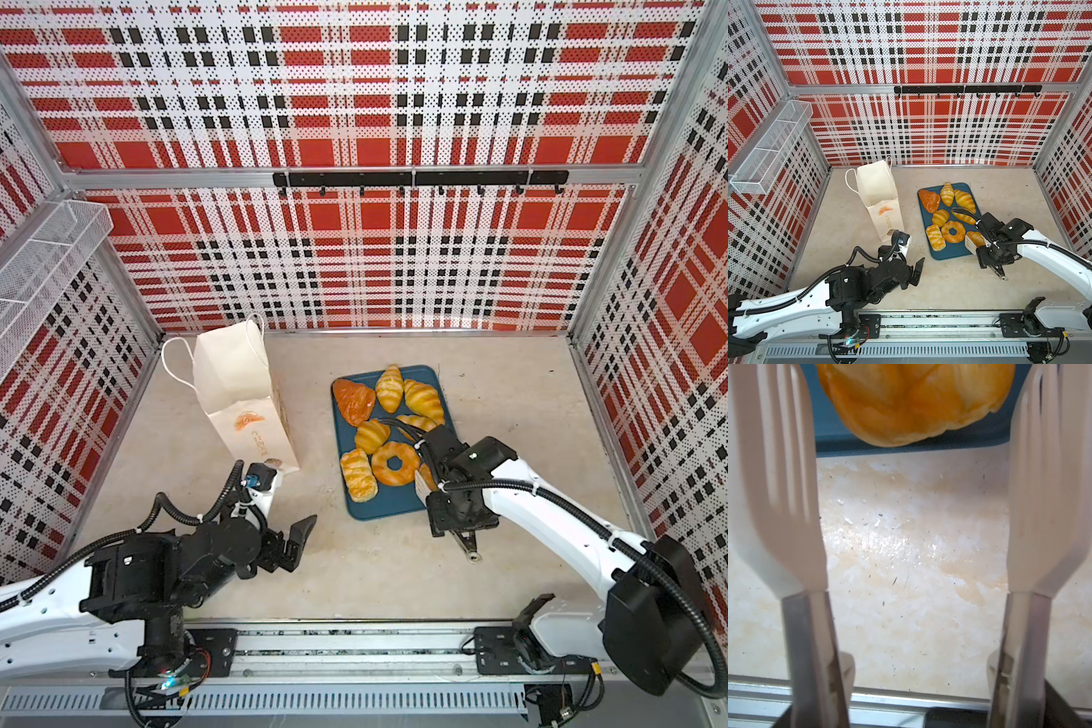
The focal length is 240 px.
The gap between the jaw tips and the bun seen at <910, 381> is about 11 centimeters.
